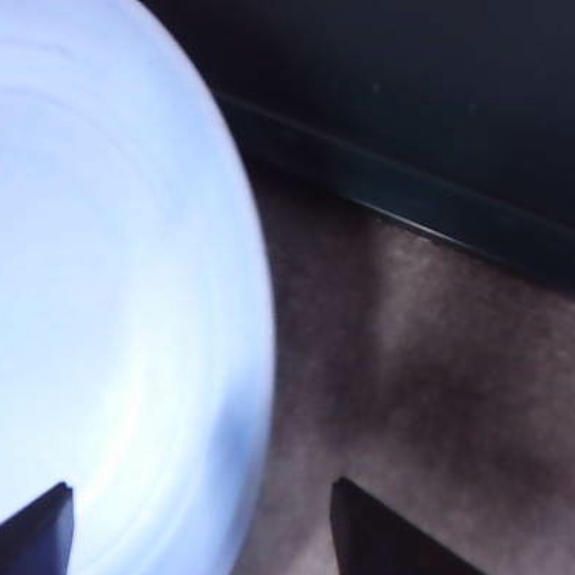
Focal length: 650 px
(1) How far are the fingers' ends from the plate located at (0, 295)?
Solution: It measures 8.8 centimetres.
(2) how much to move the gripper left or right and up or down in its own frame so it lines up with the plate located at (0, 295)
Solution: It's 5.5 centimetres to the left and 2.1 centimetres up.
